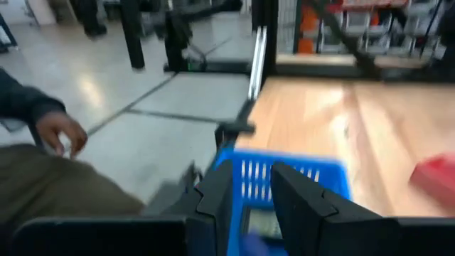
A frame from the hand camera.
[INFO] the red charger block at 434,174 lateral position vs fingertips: Right by 191 mm
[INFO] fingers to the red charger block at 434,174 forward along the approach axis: 98 mm
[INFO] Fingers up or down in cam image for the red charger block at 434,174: Down
